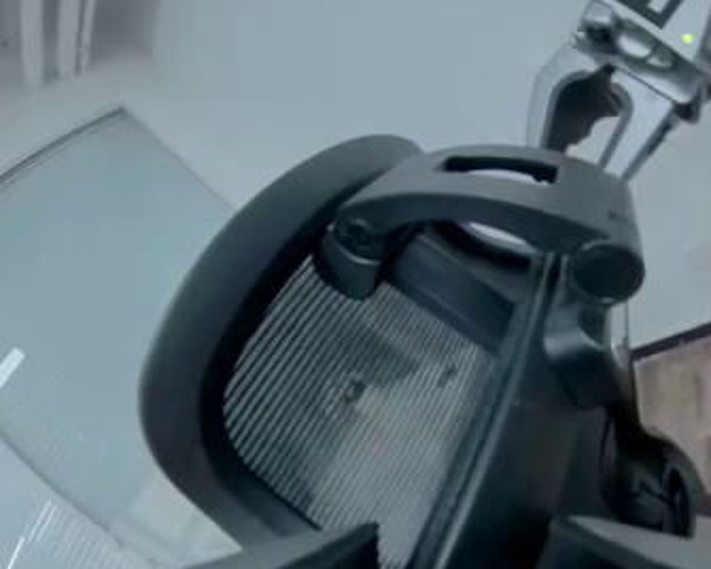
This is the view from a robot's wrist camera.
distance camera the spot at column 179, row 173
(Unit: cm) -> 128.3 centimeters.
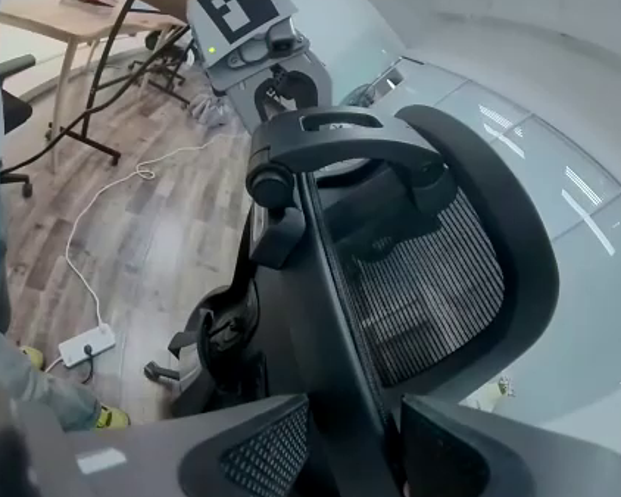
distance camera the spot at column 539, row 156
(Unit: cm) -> 120.5 centimeters.
